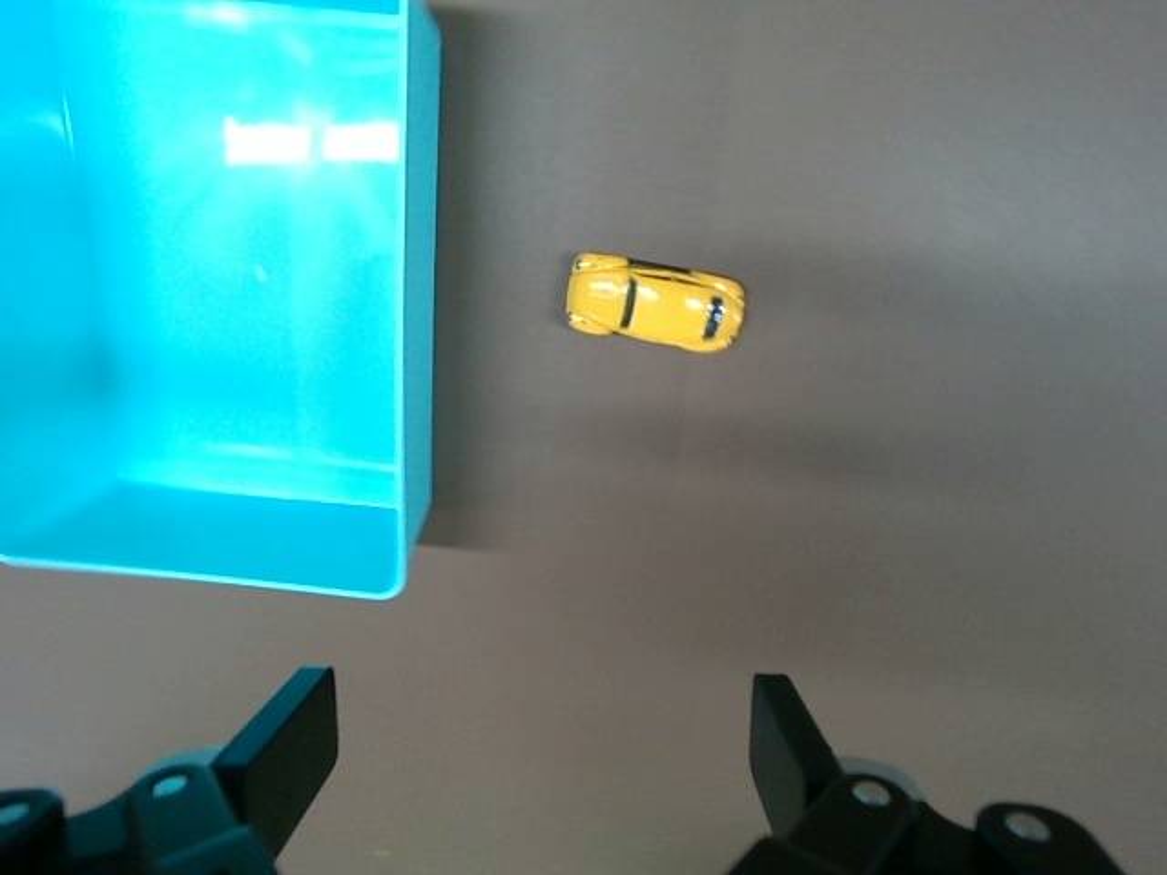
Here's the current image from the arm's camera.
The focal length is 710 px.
Pulling the turquoise bin at (221,164) toward the side edge of the photo it's closest to: right or left?
Options: right | left

left

If this photo were printed and then turned round through a half circle, which side would the turquoise bin at (221,164) be on, left or right?
Options: right | left

right

